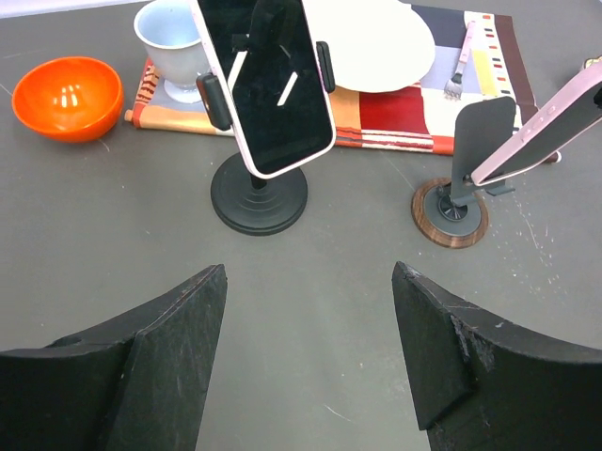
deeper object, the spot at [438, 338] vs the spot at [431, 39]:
spot at [431, 39]
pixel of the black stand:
[259, 193]
